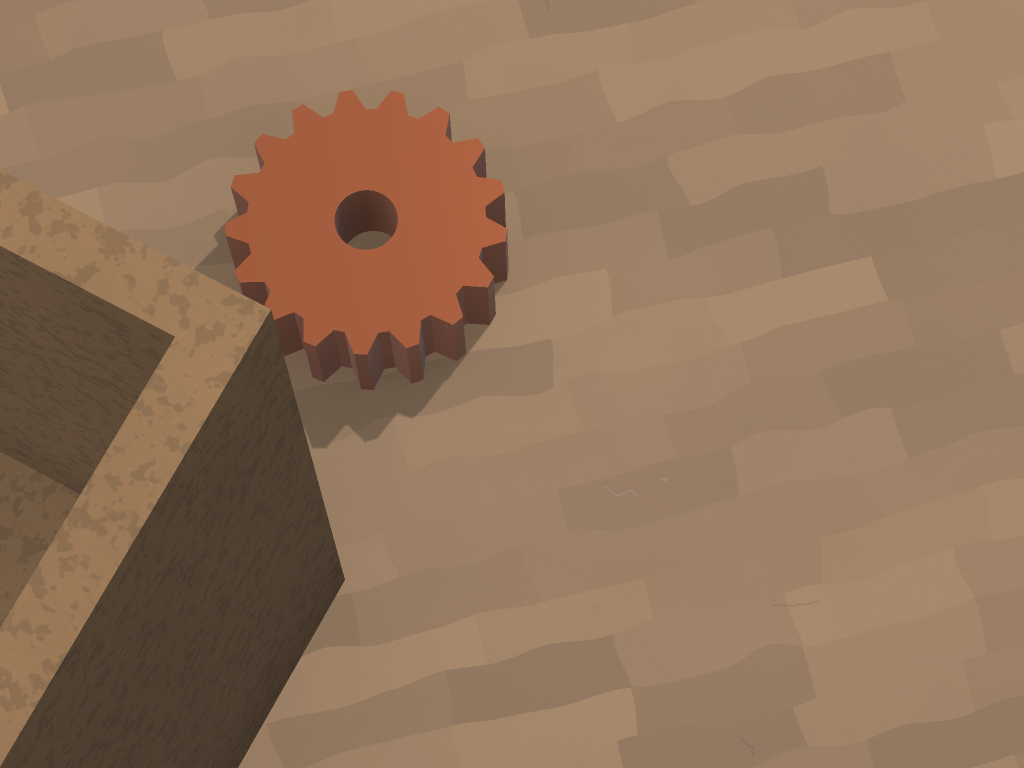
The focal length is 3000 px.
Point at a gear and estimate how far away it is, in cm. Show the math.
Position in the image: (352, 197)
Edges: (357, 97), (376, 384)
Apparent size = sqrt((376 - 357)**2 + (384 - 97)**2) = 288 px
Physical size ~ 5.8 cm
Distance from the camera = focal length * physical size / apparent size = 3000 * 5.8 / 288 = 60.4 cm
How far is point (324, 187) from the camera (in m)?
0.603
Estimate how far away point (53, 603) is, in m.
0.428
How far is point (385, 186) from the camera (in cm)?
60.3
